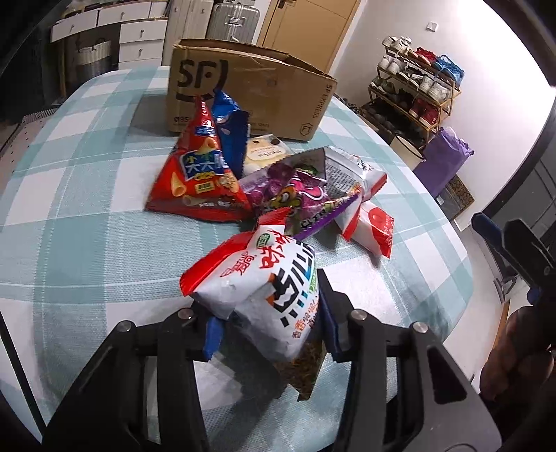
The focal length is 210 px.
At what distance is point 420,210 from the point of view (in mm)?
292

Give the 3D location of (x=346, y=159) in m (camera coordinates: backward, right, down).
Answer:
(-0.180, 0.067, -0.054)

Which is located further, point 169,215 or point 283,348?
point 169,215

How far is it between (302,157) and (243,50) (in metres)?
0.259

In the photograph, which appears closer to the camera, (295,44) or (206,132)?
(206,132)

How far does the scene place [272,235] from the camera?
0.099 metres

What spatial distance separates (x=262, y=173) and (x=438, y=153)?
1430 millimetres

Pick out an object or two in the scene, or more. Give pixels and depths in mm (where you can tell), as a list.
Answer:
- purple bag (295, 191): 142 mm
- red triangular bag (198, 181): 147 mm
- white-and-red noodle snack bag (263, 278): 80 mm
- checked table (69, 173)
- blue bag (229, 128): 158 mm

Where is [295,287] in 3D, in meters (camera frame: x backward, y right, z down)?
(-0.084, 0.009, 0.028)

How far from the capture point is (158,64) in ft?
3.609

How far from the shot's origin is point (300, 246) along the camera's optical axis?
101 mm

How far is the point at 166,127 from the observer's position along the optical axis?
23.0cm

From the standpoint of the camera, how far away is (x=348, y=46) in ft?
5.856

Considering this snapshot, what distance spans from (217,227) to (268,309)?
0.326 feet

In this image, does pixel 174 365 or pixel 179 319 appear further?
pixel 179 319

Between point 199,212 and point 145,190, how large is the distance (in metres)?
0.061

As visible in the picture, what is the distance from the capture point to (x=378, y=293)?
169 millimetres

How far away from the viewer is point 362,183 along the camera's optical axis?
173 mm
